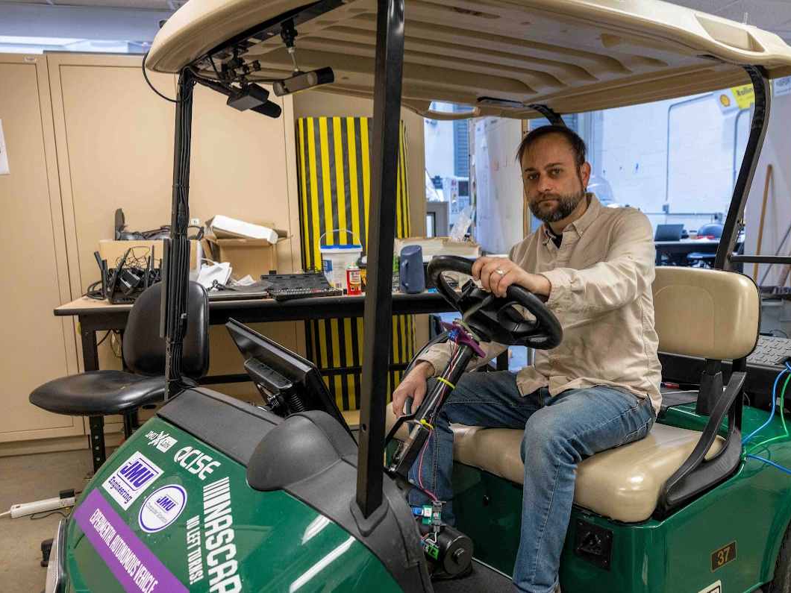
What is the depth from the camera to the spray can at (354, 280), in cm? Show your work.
Opposite edges: (354, 265), (354, 295)
Physical span across the view ≈ 17.1 cm
Apparent span = 295 - 265 = 30 px
Focal length ≈ 670 px
Depth = focal length · physical span / apparent span = 670 · 17.1 / 30 = 381.9 cm
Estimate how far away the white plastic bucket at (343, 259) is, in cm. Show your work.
Opposite edges: (340, 228), (341, 290)
Physical span across the view ≈ 35.4 cm
Apparent span = √((341 - 340)² + (290 - 228)²) = 62 px
Depth = focal length · physical span / apparent span = 670 · 35.4 / 62 = 382.5 cm
